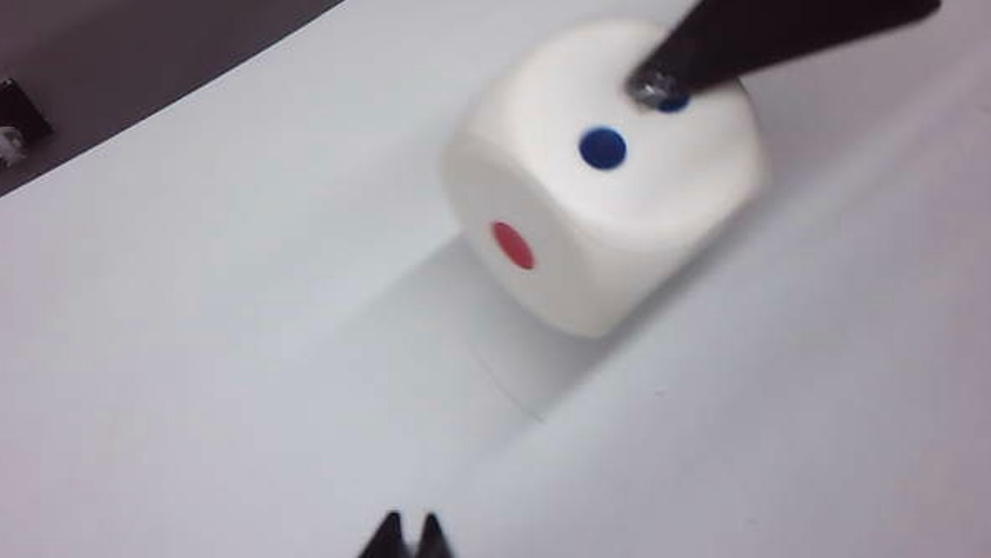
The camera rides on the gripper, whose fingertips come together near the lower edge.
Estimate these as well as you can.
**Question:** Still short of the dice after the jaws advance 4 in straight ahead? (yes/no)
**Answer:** yes

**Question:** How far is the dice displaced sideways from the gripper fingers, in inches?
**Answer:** 1.5 in right, approximately.

